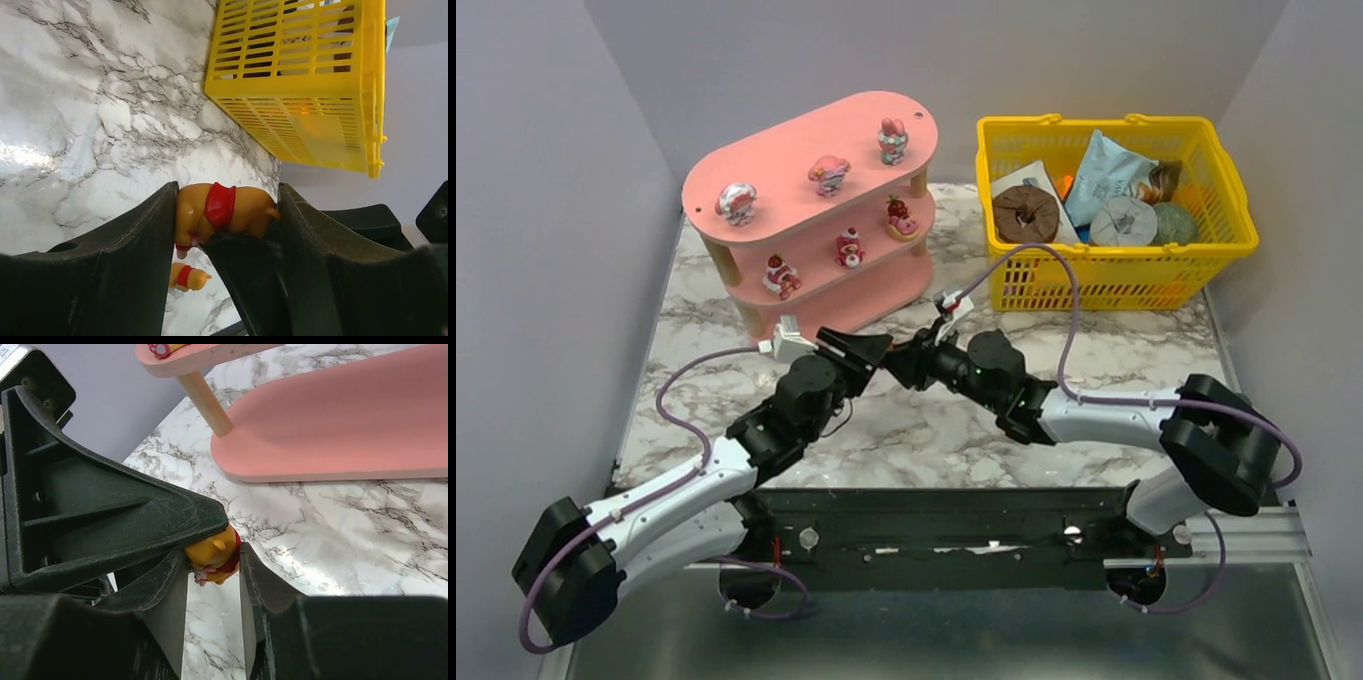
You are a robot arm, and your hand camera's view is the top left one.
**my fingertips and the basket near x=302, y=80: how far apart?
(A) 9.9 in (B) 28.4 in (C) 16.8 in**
(A) 9.9 in

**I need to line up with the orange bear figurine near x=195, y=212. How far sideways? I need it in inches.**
left by 0.6 in

